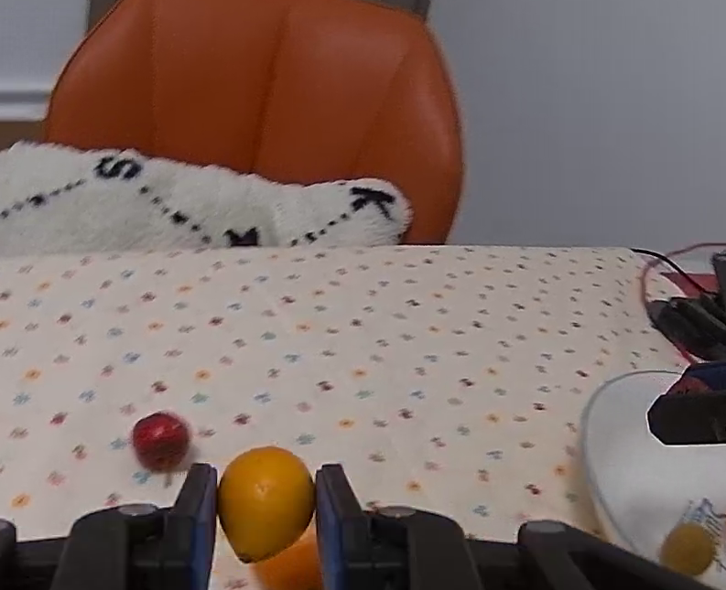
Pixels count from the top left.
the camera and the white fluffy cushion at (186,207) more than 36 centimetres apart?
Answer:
yes
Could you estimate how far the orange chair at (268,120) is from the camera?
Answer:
roughly 80.2 centimetres
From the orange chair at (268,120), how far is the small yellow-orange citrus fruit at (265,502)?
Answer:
roughly 71.4 centimetres
